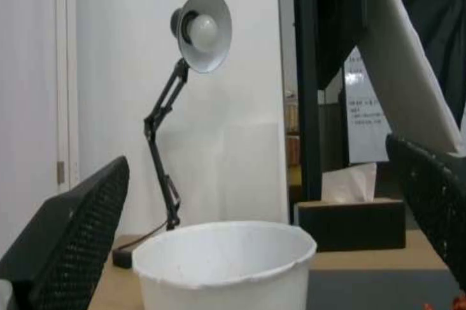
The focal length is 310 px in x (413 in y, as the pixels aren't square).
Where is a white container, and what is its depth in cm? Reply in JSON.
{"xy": [256, 283], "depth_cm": 29.5}
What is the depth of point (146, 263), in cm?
41.5
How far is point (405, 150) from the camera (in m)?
0.108
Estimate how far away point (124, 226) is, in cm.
100.6
